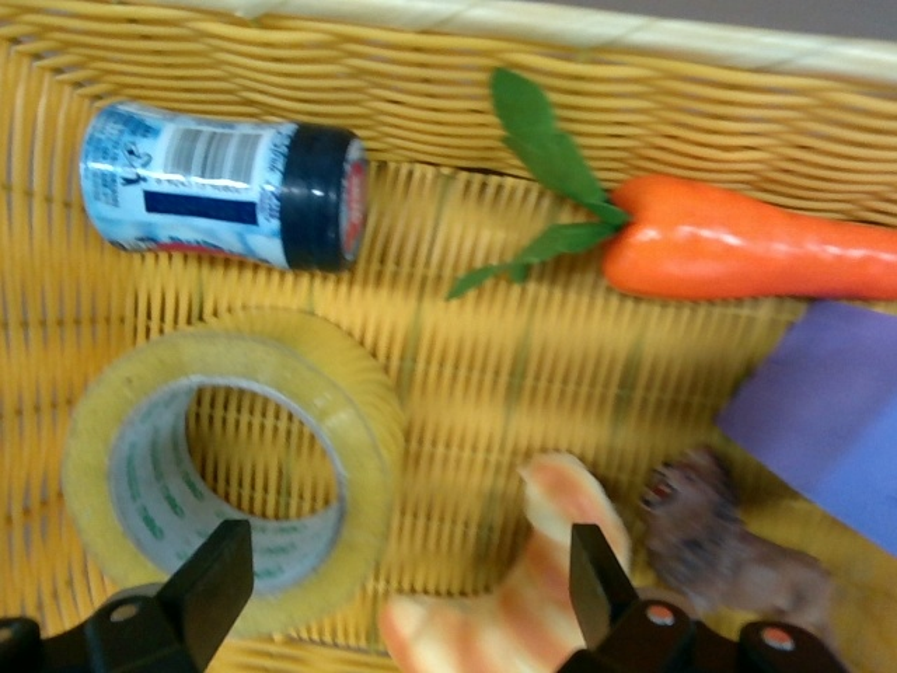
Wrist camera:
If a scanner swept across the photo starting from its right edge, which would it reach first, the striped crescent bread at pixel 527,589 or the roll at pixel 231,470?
the striped crescent bread

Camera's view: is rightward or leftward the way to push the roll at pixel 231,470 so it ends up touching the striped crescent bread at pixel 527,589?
rightward

